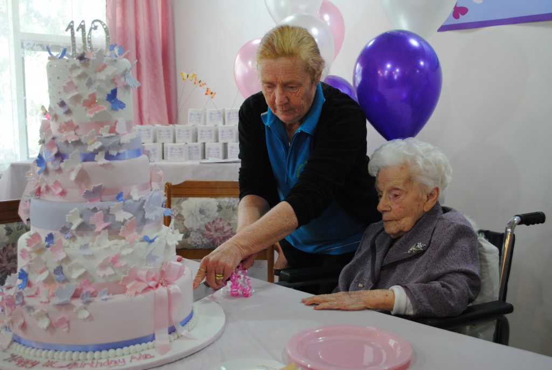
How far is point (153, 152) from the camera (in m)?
3.824
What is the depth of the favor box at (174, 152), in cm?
379.9
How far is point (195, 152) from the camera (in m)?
3.832
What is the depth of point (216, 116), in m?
3.918
